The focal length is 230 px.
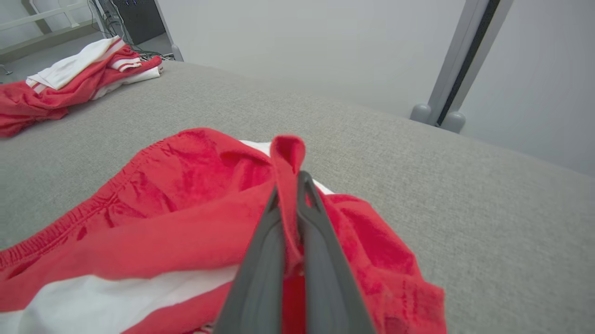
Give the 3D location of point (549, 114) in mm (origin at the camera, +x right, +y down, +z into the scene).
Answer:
(470, -91, 396)

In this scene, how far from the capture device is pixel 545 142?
42.5 cm

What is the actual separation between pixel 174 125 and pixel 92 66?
0.205 meters

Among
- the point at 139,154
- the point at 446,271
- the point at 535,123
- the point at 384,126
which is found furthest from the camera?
the point at 535,123

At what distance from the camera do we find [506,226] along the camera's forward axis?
168 mm

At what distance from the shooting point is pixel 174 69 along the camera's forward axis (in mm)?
458

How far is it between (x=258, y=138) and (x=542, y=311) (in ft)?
0.857

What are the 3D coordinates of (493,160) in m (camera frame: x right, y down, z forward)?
(0.206, -0.004, 0.231)

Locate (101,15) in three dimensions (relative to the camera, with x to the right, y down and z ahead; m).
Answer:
(-1.451, -1.110, 1.614)

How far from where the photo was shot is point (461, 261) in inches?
5.92

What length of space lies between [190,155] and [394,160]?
0.193 m

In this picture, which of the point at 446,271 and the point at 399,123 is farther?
the point at 399,123

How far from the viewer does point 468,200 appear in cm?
18.7

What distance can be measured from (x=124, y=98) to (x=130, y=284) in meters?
0.355

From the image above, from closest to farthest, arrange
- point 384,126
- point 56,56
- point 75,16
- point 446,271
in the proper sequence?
point 446,271 → point 384,126 → point 56,56 → point 75,16

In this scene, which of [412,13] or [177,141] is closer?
[177,141]

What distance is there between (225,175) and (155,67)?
0.356 m

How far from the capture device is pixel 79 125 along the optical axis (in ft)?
1.003

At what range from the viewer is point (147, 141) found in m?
0.263

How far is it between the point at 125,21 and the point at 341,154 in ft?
6.913

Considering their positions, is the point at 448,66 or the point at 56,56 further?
the point at 56,56

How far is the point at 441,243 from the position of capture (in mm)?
160

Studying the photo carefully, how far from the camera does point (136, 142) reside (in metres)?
0.263
